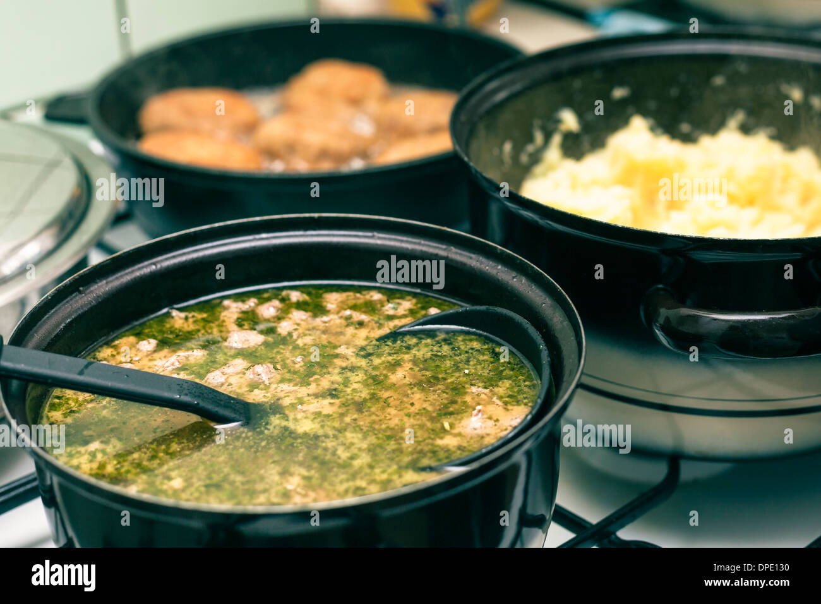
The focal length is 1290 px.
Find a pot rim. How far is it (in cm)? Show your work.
Pixel: (259, 175)
Opposite edges: (92, 129), (519, 54)
Size in the image = sqrt((519 - 92)^2 + (129 - 54)^2) = 434 px
Physical size: about 23.0 cm
Distance = focal length * physical size / size in the image = 1290 * 23.0 / 434 = 68.4 cm
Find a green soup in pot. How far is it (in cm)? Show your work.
Pixel: (299, 400)
Opposite edges: (40, 421), (537, 380)
Size in the image = sqrt((537 - 40)^2 + (421 - 380)^2) = 499 px
Physical size: about 20.3 cm
Distance = focal length * physical size / size in the image = 1290 * 20.3 / 499 = 52.5 cm
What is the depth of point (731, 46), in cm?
70.1
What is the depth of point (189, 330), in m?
0.57
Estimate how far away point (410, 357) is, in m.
0.55
